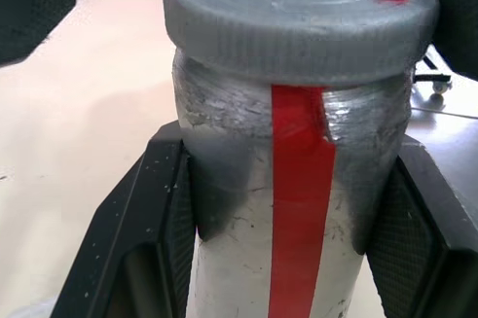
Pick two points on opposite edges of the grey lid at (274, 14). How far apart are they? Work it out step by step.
Physical size ≈ 4.2 cm
Endpoints: (164, 10), (434, 22)
Apparent size = √((434 - 164)² + (22 - 10)²) = 270 px
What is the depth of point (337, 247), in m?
0.072
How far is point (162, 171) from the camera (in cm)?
6.9
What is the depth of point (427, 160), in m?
0.071
